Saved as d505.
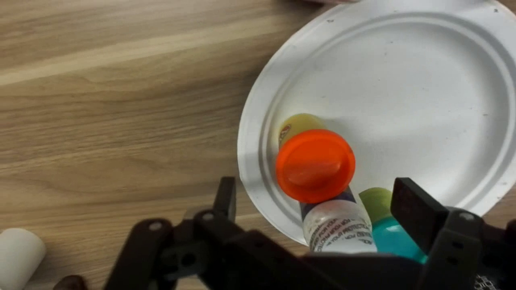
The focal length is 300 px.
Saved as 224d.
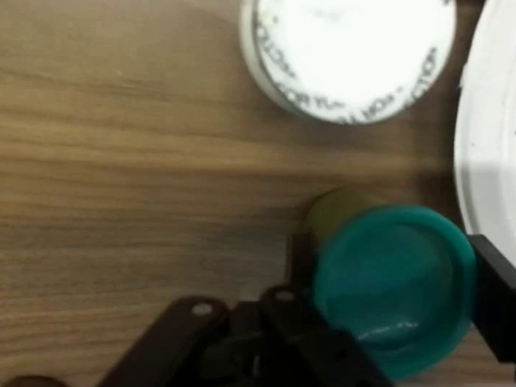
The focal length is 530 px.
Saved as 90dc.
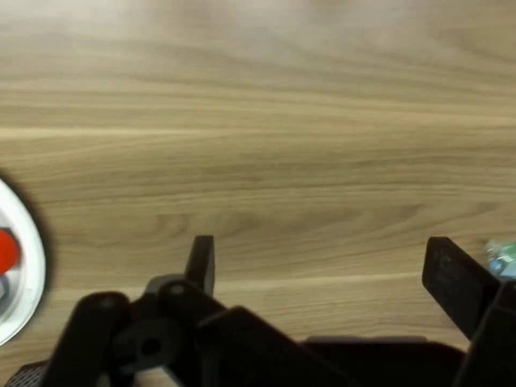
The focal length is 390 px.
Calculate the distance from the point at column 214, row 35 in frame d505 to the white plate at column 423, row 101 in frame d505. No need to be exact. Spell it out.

sixteen centimetres

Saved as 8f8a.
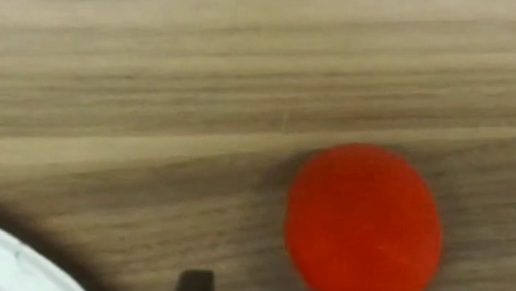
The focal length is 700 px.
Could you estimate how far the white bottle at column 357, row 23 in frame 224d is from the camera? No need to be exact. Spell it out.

ten centimetres

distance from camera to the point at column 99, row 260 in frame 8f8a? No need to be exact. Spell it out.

twenty-two centimetres

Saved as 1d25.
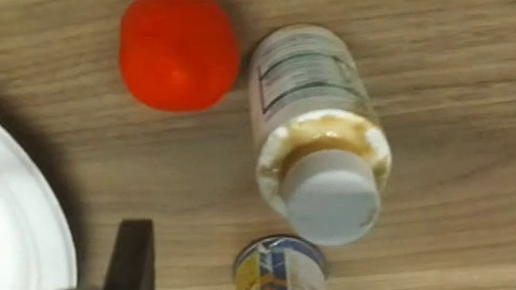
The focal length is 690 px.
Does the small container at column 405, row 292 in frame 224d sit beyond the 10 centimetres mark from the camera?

yep

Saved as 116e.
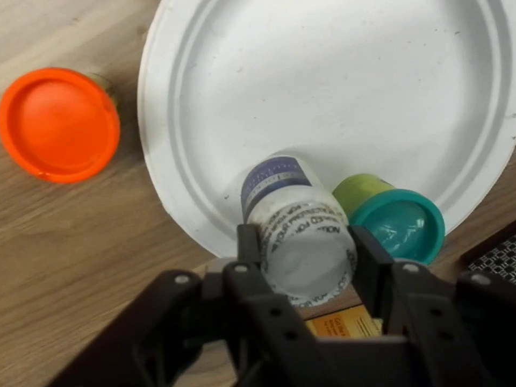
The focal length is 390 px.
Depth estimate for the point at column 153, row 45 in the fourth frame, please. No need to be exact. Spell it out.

twenty-one centimetres

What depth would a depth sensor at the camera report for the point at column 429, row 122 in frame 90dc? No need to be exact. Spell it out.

thirty-eight centimetres

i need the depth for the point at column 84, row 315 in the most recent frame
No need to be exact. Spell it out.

twenty-seven centimetres

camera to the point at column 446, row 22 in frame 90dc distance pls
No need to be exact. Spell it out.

thirty-five centimetres

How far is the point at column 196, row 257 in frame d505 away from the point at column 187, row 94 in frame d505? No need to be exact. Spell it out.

fourteen centimetres

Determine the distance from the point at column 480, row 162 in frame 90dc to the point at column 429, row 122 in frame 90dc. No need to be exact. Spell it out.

seven centimetres

